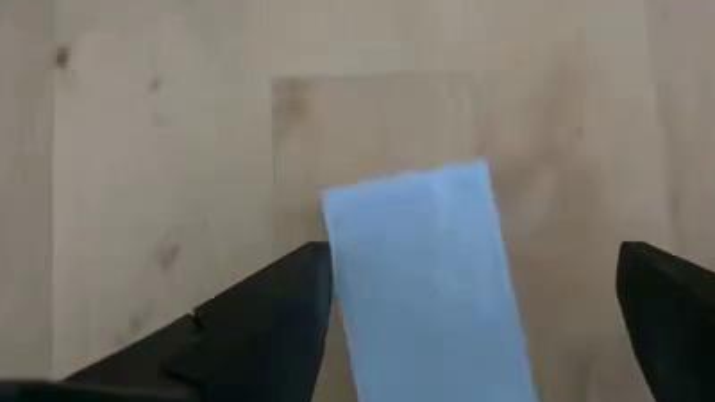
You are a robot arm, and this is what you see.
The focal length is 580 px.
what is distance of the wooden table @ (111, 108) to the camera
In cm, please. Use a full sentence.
The depth of the wooden table @ (111, 108) is 12.2 cm.

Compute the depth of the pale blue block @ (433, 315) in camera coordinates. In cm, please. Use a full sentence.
The z-distance from the camera to the pale blue block @ (433, 315) is 11.3 cm.

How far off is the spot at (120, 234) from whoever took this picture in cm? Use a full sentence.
The scene depth at the spot at (120, 234) is 12.1 cm.

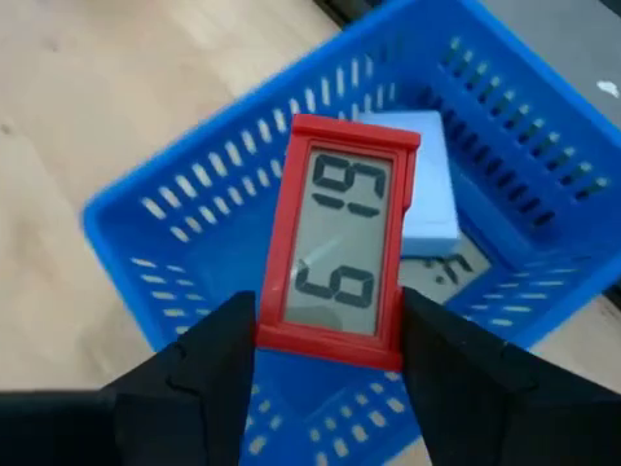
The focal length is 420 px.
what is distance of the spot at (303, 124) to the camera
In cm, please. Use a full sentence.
The depth of the spot at (303, 124) is 10.5 cm.

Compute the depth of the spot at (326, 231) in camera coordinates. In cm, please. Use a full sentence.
The z-distance from the camera to the spot at (326, 231) is 10.0 cm.

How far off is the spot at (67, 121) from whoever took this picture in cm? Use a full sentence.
The scene depth at the spot at (67, 121) is 20.0 cm.

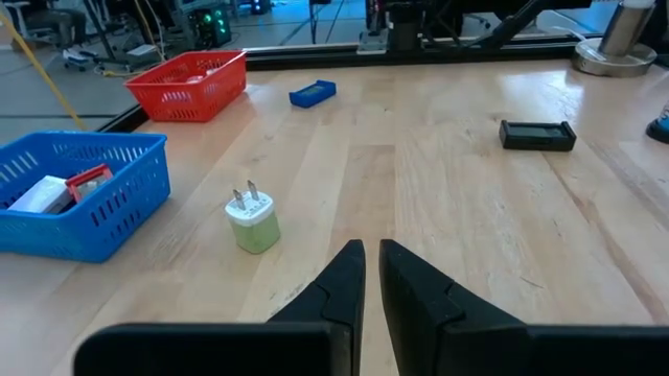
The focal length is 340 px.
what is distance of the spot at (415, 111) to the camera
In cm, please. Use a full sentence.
The depth of the spot at (415, 111) is 42.4 cm.

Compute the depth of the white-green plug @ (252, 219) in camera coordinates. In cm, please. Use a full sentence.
The z-distance from the camera to the white-green plug @ (252, 219) is 23.1 cm.

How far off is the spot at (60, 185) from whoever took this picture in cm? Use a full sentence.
The scene depth at the spot at (60, 185) is 28.4 cm.

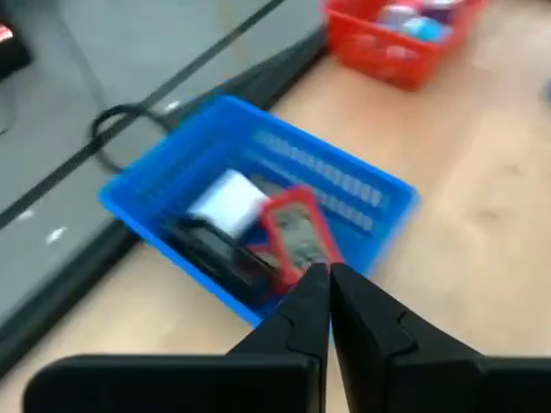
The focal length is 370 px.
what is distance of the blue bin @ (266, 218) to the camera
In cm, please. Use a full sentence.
The depth of the blue bin @ (266, 218) is 23.2 cm.

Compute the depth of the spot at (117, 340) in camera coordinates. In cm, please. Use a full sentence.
The z-distance from the camera to the spot at (117, 340) is 23.0 cm.

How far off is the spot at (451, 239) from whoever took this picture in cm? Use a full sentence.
The scene depth at the spot at (451, 239) is 24.6 cm.

